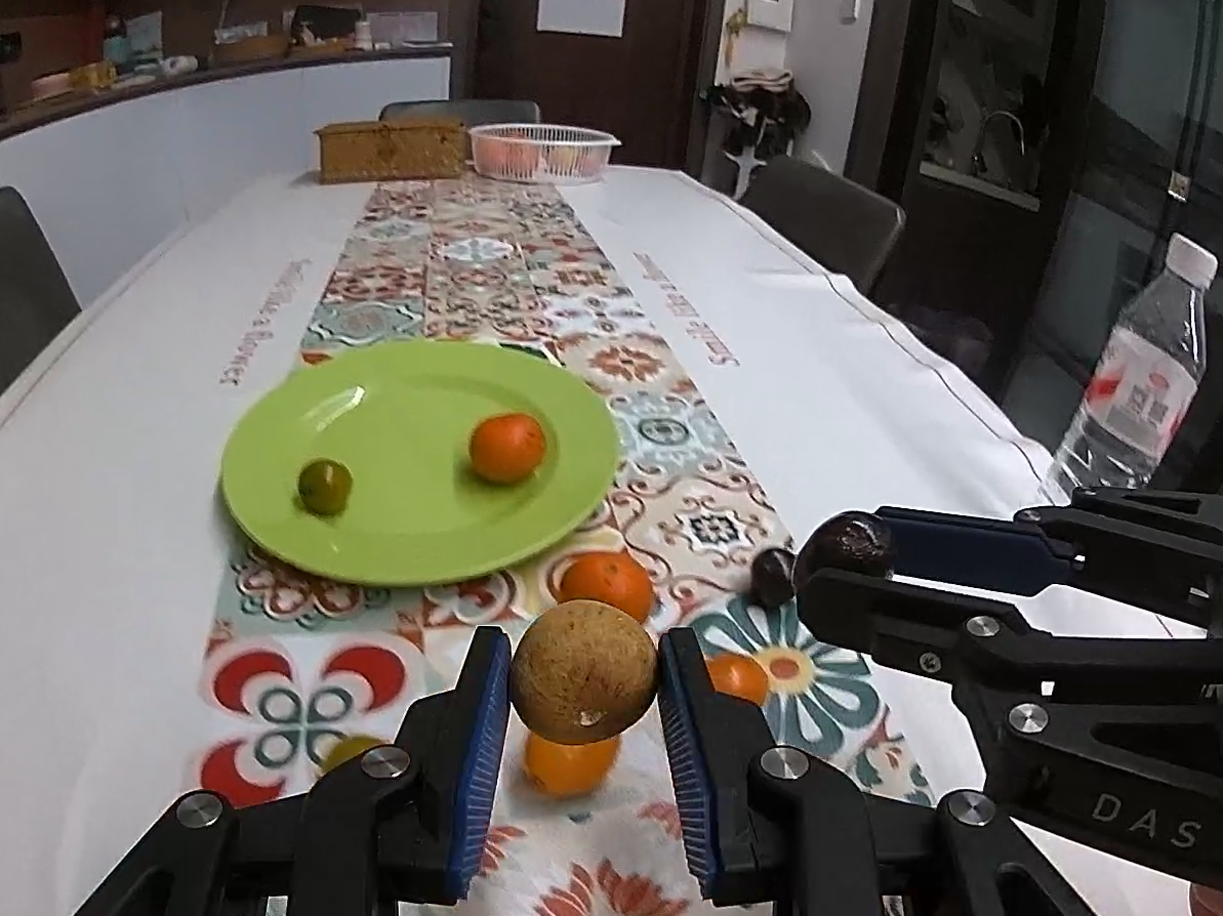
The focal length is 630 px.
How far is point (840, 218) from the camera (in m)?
0.749
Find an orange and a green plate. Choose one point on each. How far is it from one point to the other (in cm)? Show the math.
Orange: pixel (506, 448), depth ≈ 31.4 cm
Green plate: pixel (386, 528), depth ≈ 29.9 cm
Offset across the image ≈ 7.0 cm
Depth offset = 31.4 − 29.9 = 1.5 cm
Distance = √(offset across the image² + depth offset²) = √(7.0² + 1.5²) = 7.2 cm
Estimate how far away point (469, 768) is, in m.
0.082
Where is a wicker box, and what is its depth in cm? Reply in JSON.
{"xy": [392, 151], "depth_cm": 92.2}
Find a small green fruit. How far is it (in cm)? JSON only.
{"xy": [325, 487], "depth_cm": 28.9}
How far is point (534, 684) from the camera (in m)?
0.110
